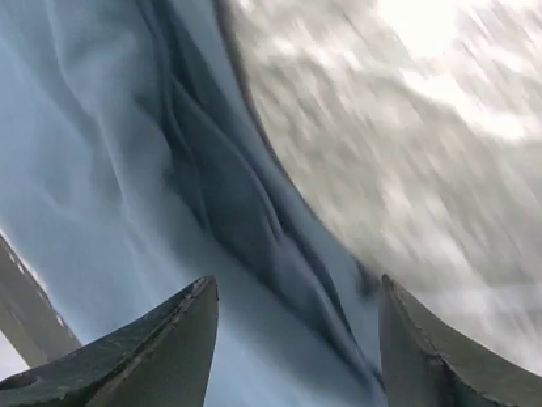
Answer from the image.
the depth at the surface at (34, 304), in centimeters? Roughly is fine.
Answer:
43 cm
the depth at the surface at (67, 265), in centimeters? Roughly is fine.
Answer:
29 cm
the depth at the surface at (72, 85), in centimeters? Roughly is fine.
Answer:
19 cm
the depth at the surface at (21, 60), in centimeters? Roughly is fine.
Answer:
24 cm
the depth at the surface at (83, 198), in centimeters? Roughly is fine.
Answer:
26 cm
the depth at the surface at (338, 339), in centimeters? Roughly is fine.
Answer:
21 cm
